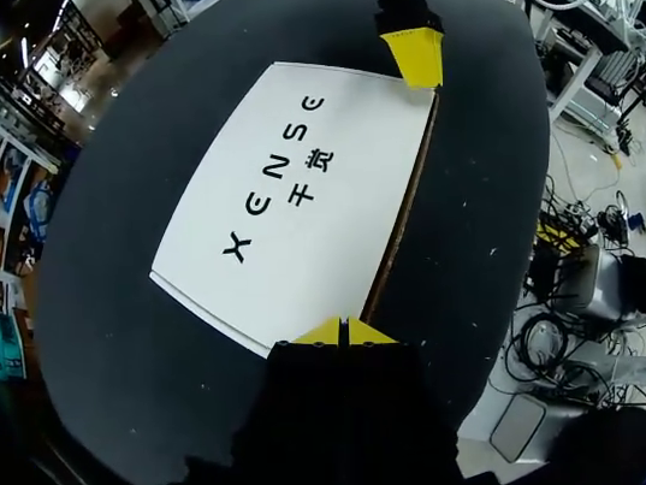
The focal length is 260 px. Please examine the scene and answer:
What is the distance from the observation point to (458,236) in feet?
0.51

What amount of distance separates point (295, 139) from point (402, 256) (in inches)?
3.97

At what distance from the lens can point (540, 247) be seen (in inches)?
27.58

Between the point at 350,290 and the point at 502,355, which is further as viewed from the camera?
the point at 502,355

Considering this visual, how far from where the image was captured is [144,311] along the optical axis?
0.610 ft

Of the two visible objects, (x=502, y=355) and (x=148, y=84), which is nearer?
(x=148, y=84)

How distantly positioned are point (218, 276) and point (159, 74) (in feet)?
1.33

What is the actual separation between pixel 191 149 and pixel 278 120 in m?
0.12

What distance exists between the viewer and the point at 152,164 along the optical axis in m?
0.23

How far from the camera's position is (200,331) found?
0.564 feet

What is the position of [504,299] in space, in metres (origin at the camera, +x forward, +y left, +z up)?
(0.139, -0.123, -0.041)

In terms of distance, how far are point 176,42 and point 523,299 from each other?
4.039 ft

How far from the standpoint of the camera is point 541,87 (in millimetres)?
169

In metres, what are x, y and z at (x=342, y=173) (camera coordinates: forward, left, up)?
(0.135, -0.010, 0.037)

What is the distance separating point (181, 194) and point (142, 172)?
0.280ft

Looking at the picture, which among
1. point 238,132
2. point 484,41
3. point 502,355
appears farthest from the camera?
point 502,355

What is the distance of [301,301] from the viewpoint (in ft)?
0.41

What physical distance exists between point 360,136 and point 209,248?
110mm

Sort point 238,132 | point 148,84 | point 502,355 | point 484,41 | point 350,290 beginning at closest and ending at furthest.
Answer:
point 350,290
point 238,132
point 484,41
point 148,84
point 502,355

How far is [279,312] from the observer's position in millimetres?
125

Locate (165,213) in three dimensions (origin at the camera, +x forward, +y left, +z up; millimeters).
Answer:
(204, 148, 24)

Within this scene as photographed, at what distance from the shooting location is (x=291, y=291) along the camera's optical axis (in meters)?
0.13

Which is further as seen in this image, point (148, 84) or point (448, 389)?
point (148, 84)
